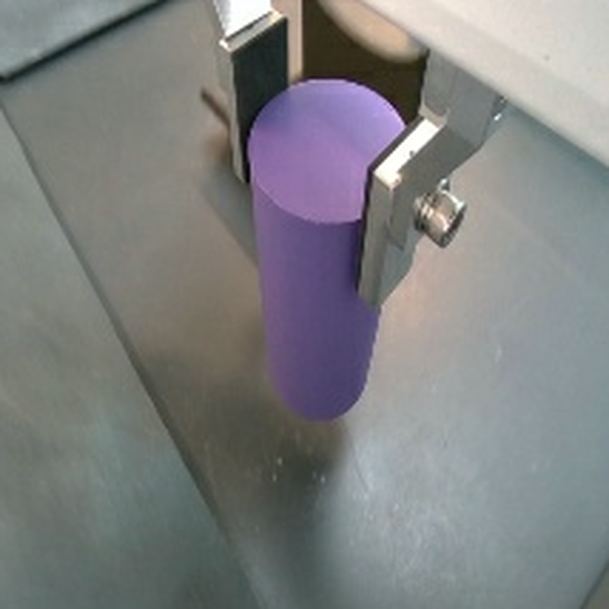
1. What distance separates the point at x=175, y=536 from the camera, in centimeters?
19.7 cm
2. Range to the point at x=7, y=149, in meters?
0.323 m
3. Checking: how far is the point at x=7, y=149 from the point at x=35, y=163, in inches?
1.0 in
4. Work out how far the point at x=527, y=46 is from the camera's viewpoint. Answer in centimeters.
6.5 cm
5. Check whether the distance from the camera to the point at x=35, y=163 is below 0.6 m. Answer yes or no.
yes
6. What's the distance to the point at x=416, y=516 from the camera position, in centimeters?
22.8 cm
